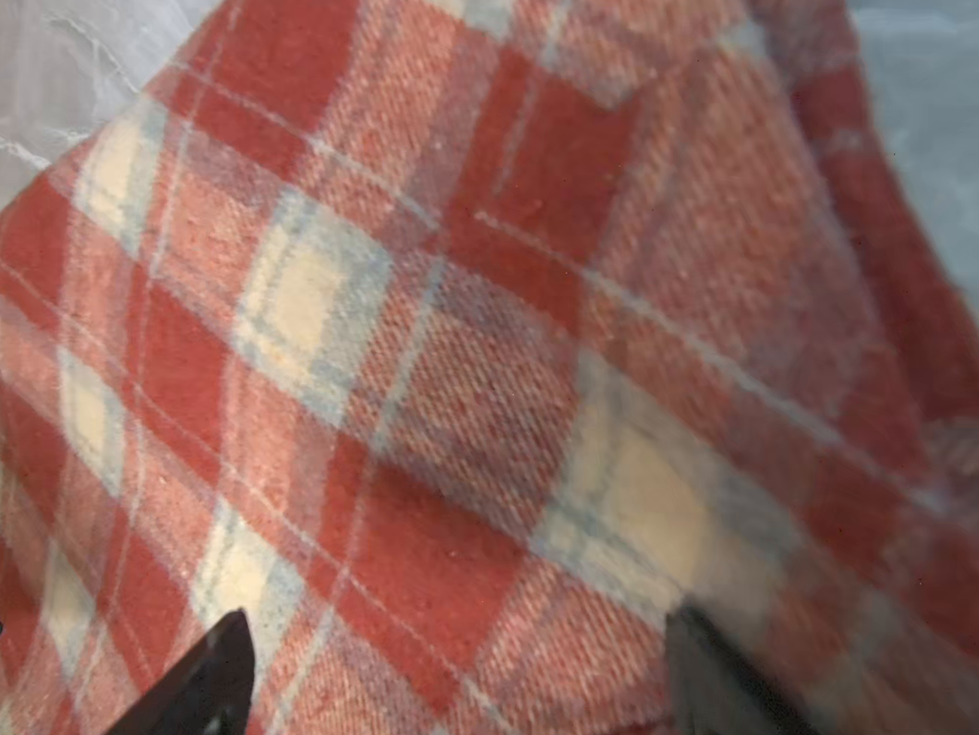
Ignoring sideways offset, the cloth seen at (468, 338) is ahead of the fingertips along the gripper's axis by 4 centimetres.
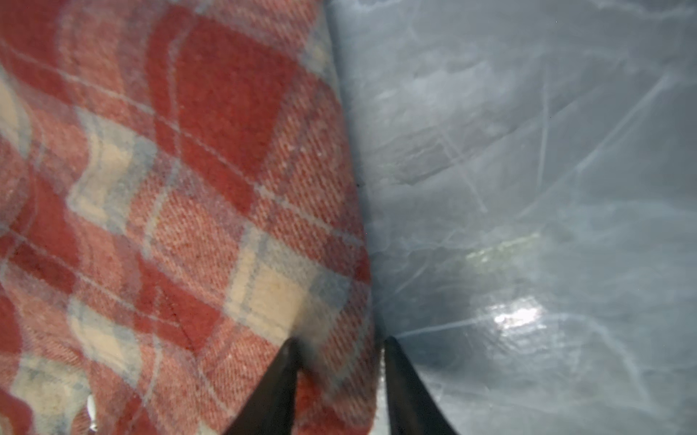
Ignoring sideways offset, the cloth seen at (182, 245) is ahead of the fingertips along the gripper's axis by 2 centimetres.
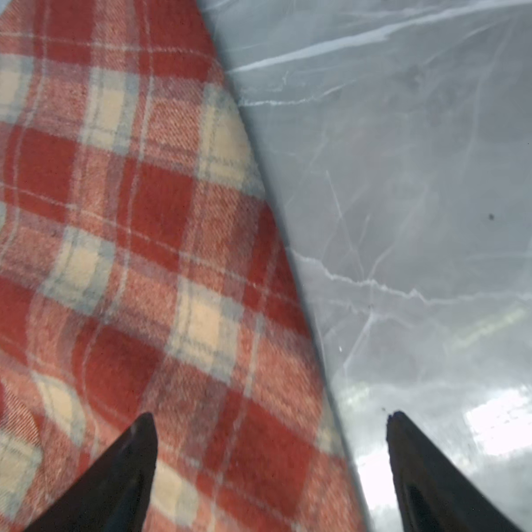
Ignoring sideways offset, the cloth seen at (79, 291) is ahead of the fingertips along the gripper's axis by 10 centimetres.
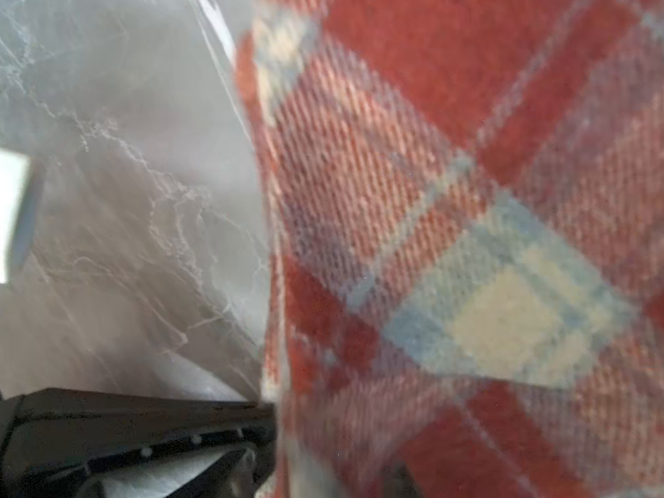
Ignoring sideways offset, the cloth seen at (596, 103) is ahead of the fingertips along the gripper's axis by 2 centimetres.
